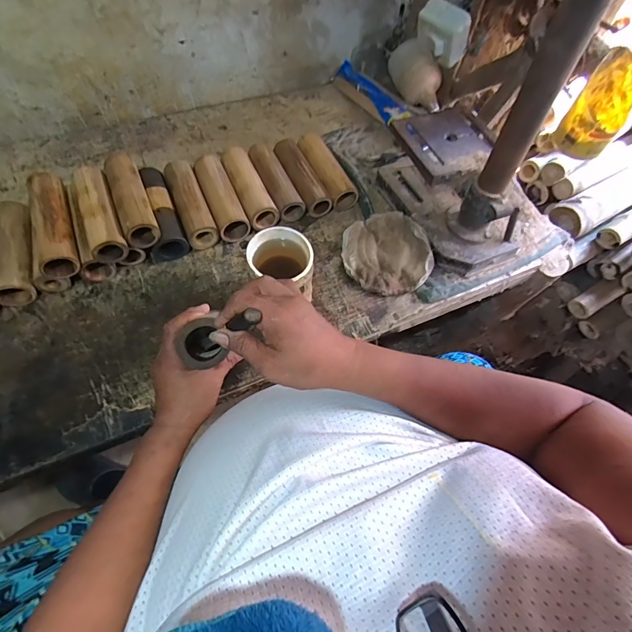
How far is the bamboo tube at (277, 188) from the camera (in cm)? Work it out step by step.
Edges: (258, 143), (297, 220)
Physical size ≈ 16.7 cm
Size in pixels = √((297 − 258)² + (220 − 143)²) = 86 px
Focal length ≈ 380 px
Depth = focal length × physical size ÷ size in pixels = 380 × 16.7 ÷ 86 = 73.8 cm
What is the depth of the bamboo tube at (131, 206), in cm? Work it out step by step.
Edges: (114, 153), (146, 249)
Physical size ≈ 16.6 cm
Size in pixels = √((146 − 114)² + (249 − 153)²) = 101 px
Depth = focal length × physical size ÷ size in pixels = 380 × 16.6 ÷ 101 = 62.5 cm
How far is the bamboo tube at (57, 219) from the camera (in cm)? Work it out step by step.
Edges: (39, 173), (60, 278)
Physical size ≈ 16.9 cm
Size in pixels = √((60 − 39)² + (278 − 173)²) = 107 px
Depth = focal length × physical size ÷ size in pixels = 380 × 16.9 ÷ 107 = 60.0 cm
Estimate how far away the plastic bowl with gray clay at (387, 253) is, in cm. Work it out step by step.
Edges: (341, 253), (433, 253)
Physical size ≈ 16.3 cm
Size in pixels = 433 − 341 = 92 px
Depth = focal length × physical size ÷ size in pixels = 380 × 16.3 ÷ 92 = 67.3 cm
